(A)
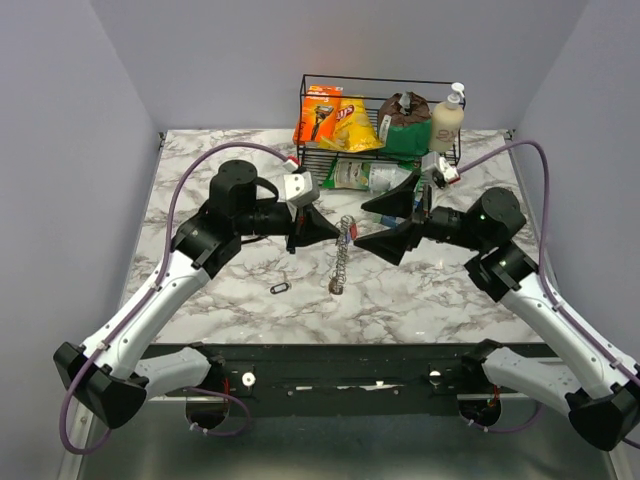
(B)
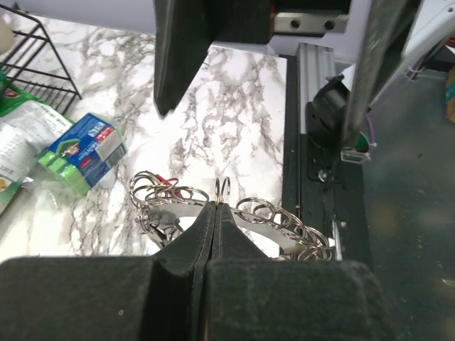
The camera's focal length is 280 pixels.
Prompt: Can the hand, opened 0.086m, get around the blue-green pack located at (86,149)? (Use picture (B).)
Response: no

